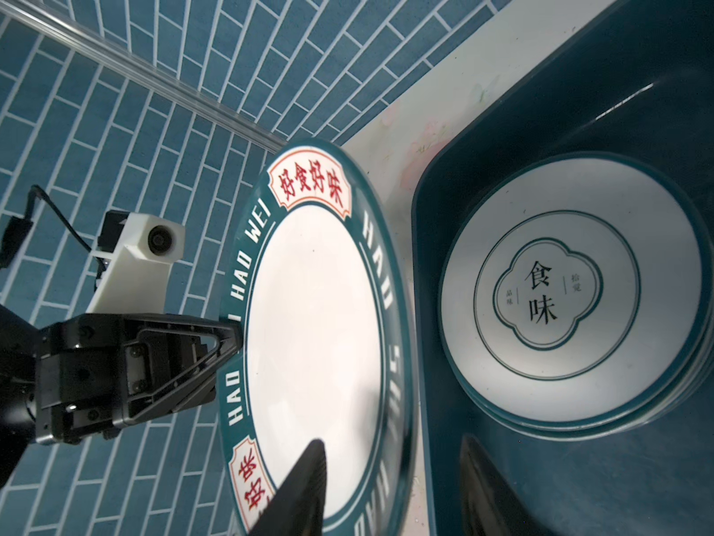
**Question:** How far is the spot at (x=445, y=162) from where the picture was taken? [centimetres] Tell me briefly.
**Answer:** Somewhere near 30.6 cm.

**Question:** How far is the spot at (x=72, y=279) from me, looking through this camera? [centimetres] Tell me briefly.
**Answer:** 62.0 cm from the camera.

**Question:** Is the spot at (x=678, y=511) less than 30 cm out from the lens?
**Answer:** yes

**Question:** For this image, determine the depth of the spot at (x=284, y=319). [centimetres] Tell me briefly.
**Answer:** Its depth is about 16.9 cm.

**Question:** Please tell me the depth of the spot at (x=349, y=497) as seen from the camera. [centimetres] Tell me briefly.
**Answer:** Depth: 9.4 cm.

